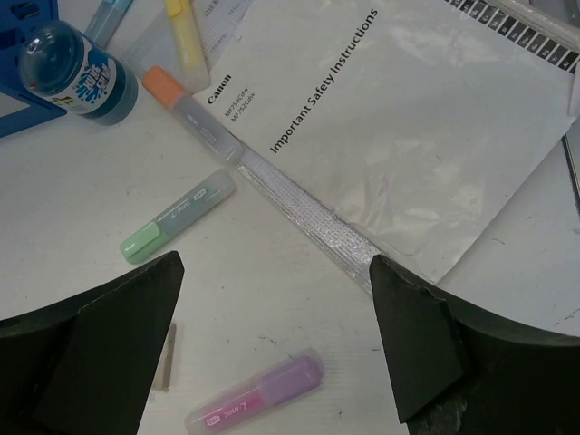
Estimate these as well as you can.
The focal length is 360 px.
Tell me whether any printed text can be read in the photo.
Yes, there is readable printed text in the photo.
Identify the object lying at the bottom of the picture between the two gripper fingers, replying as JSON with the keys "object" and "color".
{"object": "highlighter", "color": "pink"}
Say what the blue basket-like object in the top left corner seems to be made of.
It seems to be made of plastic.
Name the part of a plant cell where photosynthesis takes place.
Photosynthesis takes place in the chloroplasts.
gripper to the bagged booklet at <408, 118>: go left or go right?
Compared with the jaws, the bagged booklet at <408, 118> is off to the right.
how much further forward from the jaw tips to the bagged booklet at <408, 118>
The approach depth from the fingertips to the bagged booklet at <408, 118> is about 0.146 meters.
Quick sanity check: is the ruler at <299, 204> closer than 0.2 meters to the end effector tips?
yes
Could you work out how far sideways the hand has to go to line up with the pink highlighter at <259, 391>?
To line the gripper up with the pink highlighter at <259, 391>, it needs to move 0.017 meters to the left.
